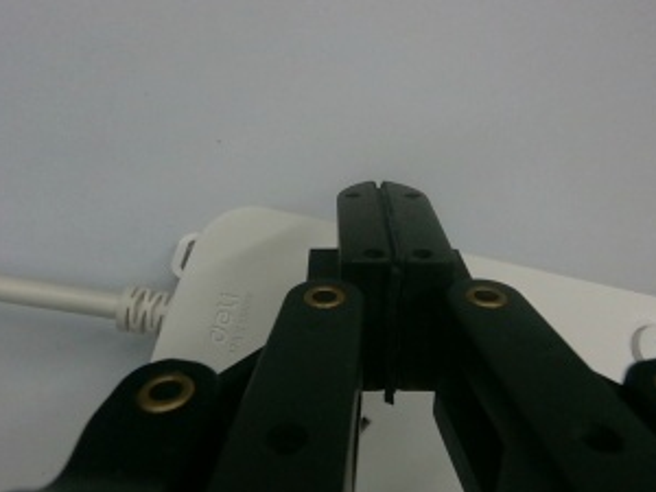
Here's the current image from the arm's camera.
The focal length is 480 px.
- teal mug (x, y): no teal mug in this image
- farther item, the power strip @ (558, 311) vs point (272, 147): point (272, 147)
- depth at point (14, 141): 18 cm
